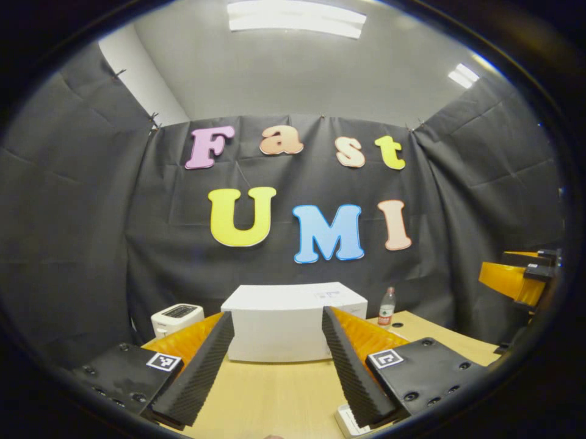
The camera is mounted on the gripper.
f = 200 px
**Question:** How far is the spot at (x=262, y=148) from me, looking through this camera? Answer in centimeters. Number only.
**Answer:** 109.0

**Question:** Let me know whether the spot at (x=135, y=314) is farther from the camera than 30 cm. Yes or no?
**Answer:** yes

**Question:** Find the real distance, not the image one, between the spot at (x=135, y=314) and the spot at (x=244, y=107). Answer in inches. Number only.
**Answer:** 115.0

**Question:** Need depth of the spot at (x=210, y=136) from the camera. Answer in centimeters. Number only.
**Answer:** 109.1

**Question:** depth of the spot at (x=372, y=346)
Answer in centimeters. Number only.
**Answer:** 7.3

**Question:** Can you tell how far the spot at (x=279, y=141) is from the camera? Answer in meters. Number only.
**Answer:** 1.118

